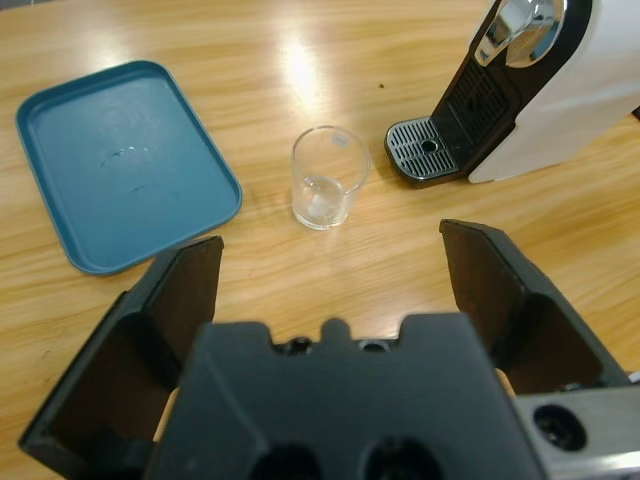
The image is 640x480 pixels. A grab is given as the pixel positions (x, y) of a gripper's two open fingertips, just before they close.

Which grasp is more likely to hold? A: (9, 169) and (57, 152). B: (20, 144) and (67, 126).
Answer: A

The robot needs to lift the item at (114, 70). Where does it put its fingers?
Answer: [[189, 134], [213, 126]]

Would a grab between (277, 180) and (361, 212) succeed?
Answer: Yes

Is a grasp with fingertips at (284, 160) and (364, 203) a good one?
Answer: Yes

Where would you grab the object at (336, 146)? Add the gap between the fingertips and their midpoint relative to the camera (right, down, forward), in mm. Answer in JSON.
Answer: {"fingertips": [[283, 161], [371, 187]], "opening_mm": 90, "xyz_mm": [2, -83, 292]}

